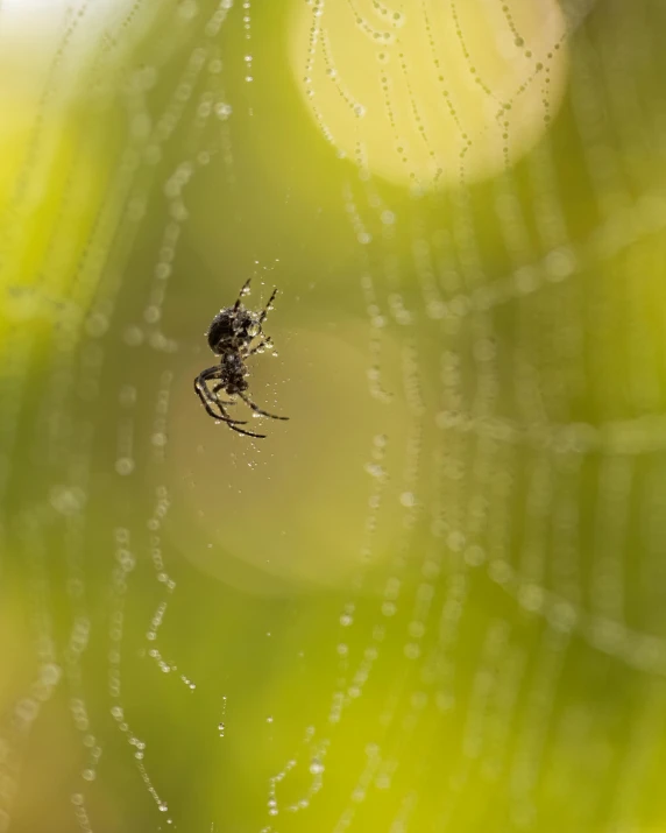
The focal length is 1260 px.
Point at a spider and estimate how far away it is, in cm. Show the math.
Position in the image: (232, 360)
Opposite edges: (227, 424), (248, 279)
Apparent size = sqrt((248 - 227)**2 + (424 - 279)**2) = 147 px
Physical size ~ 1.6 cm
Depth = focal length * physical size / apparent size = 1260 * 1.6 / 147 = 13.7 cm
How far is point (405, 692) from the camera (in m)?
0.167
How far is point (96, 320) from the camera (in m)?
0.148
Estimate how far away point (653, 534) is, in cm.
17.9
